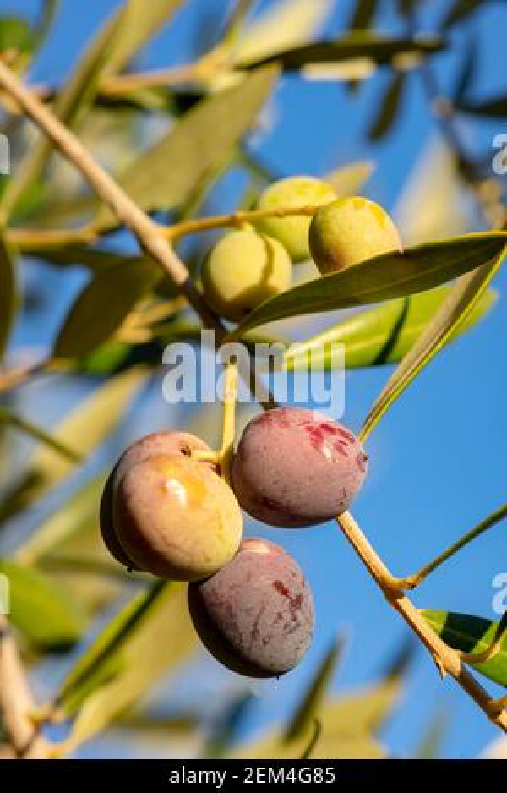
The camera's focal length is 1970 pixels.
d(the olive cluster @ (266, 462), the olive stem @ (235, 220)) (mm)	67
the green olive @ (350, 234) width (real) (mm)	13
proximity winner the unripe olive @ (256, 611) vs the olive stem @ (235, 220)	unripe olive
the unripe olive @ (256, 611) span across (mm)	18
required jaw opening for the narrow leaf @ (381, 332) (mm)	10
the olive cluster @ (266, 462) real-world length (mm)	72
